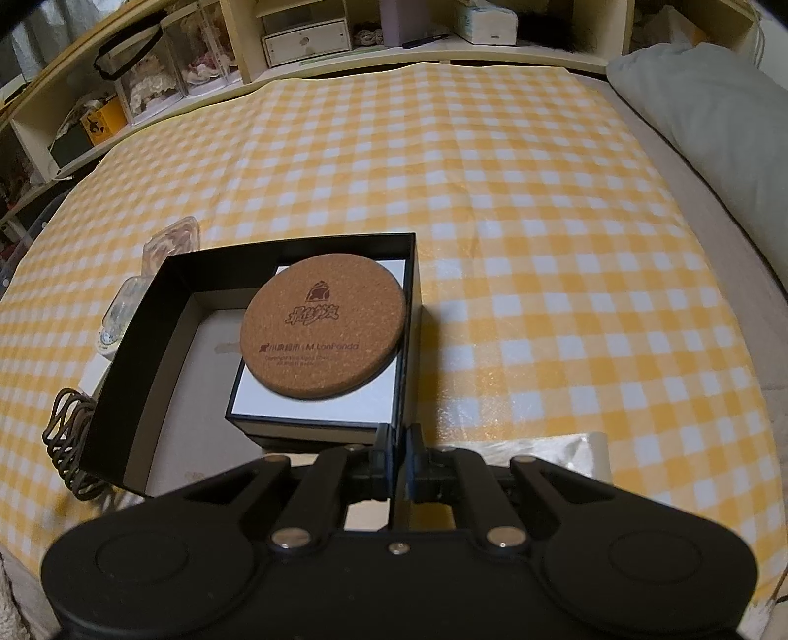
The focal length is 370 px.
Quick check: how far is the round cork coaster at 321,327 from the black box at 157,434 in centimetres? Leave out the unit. 16.4
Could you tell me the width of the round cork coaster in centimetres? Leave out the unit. 9.6
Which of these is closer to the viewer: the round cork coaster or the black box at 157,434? round cork coaster
